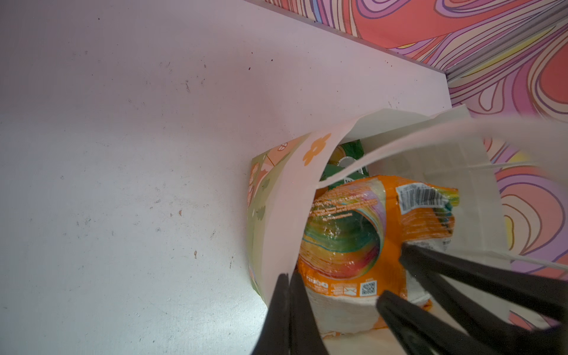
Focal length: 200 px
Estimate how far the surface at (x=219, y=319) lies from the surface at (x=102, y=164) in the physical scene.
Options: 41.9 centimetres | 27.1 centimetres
27.1 centimetres
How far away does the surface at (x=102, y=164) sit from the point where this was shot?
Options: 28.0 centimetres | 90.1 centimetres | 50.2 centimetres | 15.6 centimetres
28.0 centimetres
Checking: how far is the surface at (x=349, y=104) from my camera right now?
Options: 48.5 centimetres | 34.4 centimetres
48.5 centimetres
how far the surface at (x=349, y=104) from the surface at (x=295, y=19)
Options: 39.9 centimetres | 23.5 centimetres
23.5 centimetres
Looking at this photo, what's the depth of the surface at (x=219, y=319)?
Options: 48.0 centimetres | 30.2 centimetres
30.2 centimetres
